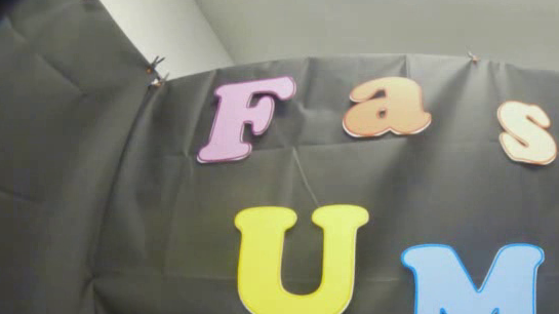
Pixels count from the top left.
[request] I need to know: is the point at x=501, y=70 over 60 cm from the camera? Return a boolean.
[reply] True
